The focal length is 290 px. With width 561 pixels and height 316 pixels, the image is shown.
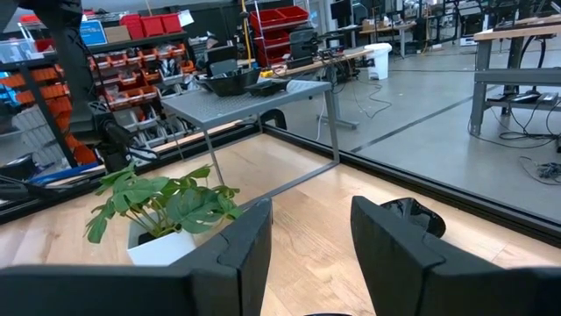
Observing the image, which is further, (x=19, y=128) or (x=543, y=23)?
(x=19, y=128)

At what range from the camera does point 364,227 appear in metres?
0.090

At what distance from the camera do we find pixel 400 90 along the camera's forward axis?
4097 mm

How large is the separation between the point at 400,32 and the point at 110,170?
6170 millimetres

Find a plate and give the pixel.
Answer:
[412, 215]

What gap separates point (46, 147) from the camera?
222.7 cm

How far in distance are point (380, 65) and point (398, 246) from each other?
187.18 inches

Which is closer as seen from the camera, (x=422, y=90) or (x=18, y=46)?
(x=18, y=46)

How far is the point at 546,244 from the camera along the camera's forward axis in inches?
11.39

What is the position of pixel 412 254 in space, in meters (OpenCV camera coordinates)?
(0.030, 0.021, 0.064)

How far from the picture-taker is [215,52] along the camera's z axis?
216.2cm

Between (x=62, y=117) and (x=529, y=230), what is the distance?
274.6 centimetres

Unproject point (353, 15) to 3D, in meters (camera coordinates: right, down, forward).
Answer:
(1.390, -2.762, 5.400)

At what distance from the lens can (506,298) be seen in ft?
0.132

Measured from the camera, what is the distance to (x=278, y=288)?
30.1 cm

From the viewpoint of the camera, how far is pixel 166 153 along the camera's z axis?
0.733 metres

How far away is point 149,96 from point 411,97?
3190 mm
